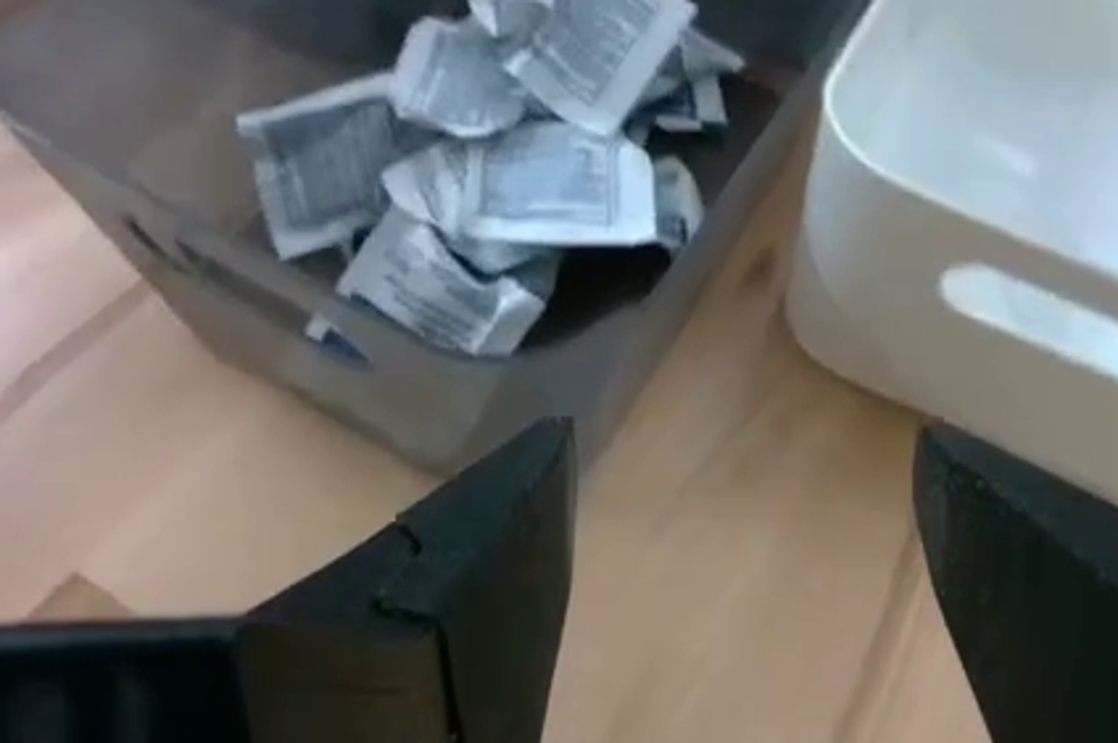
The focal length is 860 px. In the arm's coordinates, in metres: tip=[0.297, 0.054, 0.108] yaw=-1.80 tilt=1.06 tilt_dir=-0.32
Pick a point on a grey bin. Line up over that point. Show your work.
Grey bin: at (257, 6)
Spot straight below the gripper: (643, 711)
Offset right in the image ≈ -0.119 m
Offset up in the image ≈ 0.155 m
Image right, in the arm's axes = (cos(yaw), sin(yaw)) = (cos(-1.80), sin(-1.80)) = (-0.227, -0.974)
Image up, in the arm's axes = (-sin(yaw), cos(yaw)) = (0.974, -0.227)
Move = offset right · image right + offset up · image up = -0.119 · (-0.227, -0.974) + 0.155 · (0.974, -0.227) = (0.178, 0.081) m
Goal = tip + move = (0.297, 0.054) + (0.178, 0.081) = (0.475, 0.135) m
Length of the move = √(0.178² + 0.081²) = 0.196 m
Lined up to begin with (within 0.02 m)? 0.196 ≥ 0.02, so no
